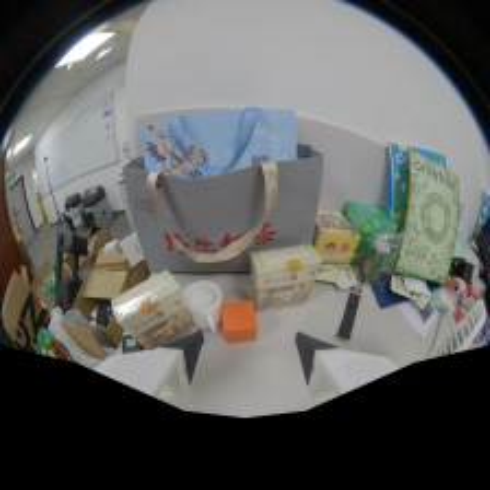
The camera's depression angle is 36°.
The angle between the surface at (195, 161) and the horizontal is 90°.
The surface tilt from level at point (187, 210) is 80°.
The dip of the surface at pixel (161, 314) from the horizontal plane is 87°.
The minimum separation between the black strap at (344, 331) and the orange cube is 139mm.
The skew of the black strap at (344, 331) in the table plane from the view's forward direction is 37°.
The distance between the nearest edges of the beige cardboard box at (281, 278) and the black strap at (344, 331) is 72mm.
